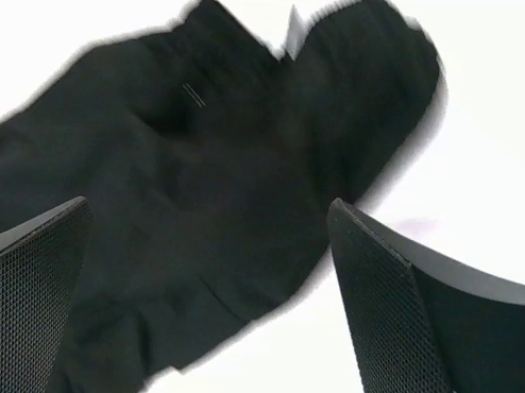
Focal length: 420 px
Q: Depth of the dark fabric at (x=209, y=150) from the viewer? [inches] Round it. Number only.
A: 12
